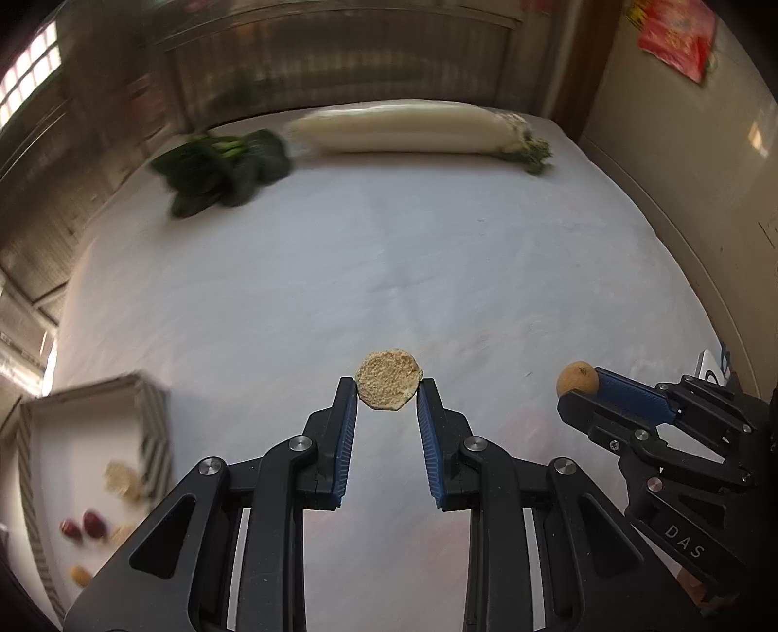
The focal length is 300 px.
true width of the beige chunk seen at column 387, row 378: 1.1 in
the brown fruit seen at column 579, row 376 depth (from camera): 5.0 in
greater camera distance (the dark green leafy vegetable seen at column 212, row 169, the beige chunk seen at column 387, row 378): The dark green leafy vegetable
